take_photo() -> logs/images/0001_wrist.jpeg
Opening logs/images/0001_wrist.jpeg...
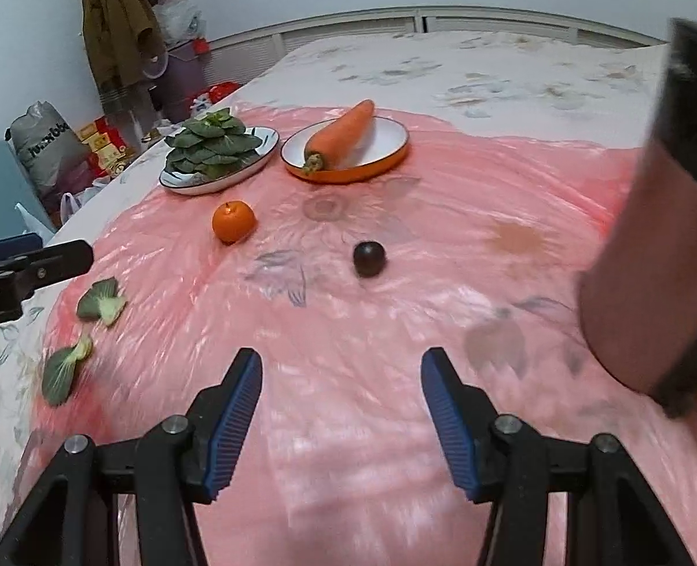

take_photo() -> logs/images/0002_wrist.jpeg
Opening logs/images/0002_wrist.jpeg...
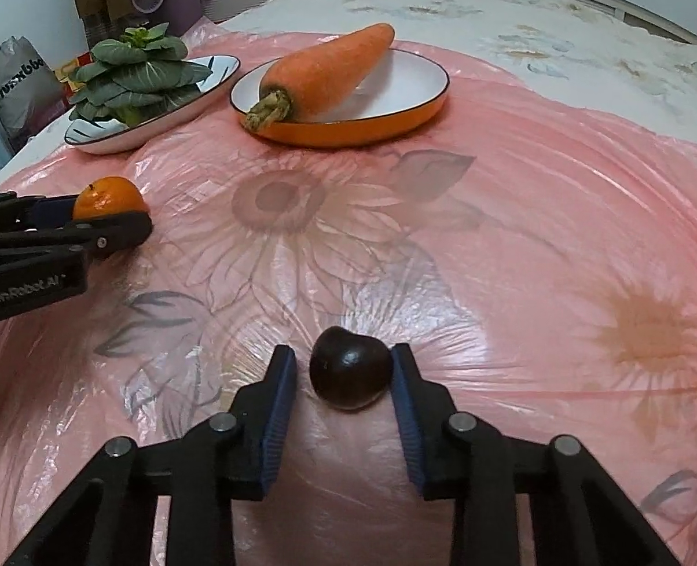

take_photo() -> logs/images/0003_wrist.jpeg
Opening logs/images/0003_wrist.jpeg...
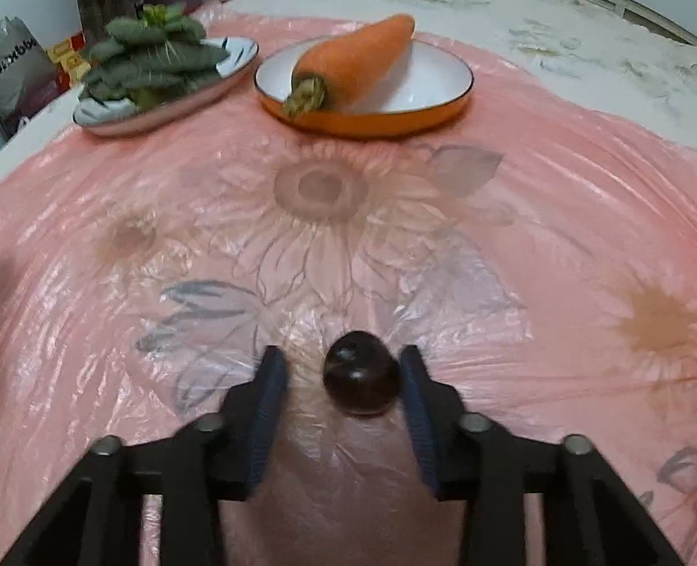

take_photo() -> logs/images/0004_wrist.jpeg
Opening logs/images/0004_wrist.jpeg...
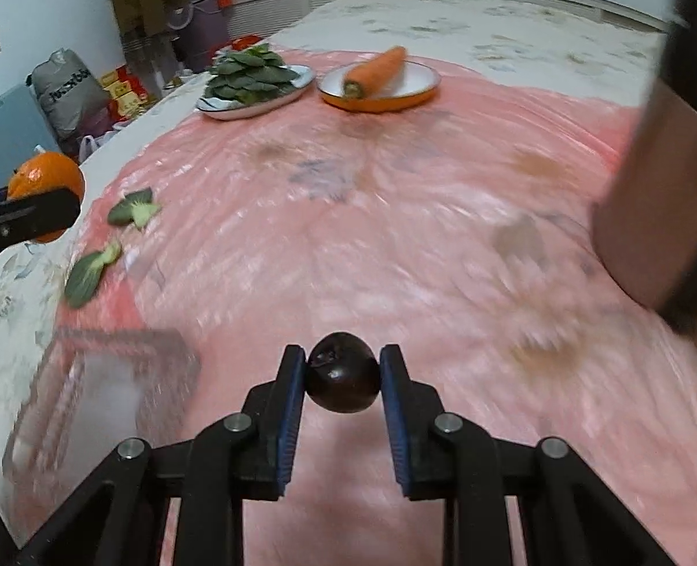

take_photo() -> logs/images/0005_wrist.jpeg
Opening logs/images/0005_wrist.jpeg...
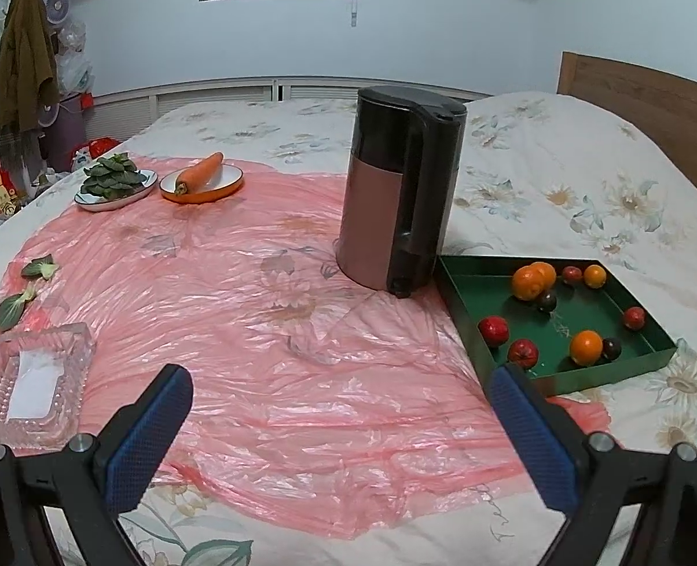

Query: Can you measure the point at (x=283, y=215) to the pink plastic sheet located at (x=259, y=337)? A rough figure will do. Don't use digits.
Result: Twenty-eight centimetres
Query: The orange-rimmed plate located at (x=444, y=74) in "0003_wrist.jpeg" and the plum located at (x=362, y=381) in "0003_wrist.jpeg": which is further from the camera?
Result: The orange-rimmed plate
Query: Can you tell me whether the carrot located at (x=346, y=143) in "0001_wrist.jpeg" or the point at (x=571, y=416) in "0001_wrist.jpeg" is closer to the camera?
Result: The point at (x=571, y=416) in "0001_wrist.jpeg"
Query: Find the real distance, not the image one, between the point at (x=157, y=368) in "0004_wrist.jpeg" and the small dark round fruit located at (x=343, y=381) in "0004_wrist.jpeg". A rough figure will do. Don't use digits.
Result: Sixteen centimetres
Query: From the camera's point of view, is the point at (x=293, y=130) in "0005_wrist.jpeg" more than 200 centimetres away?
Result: Nope
